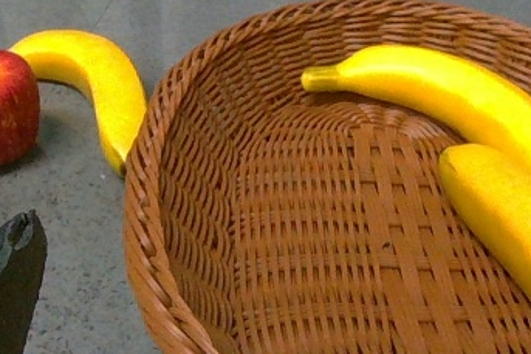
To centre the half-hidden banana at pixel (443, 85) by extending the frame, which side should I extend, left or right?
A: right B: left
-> A
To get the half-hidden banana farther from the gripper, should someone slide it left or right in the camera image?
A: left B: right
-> B
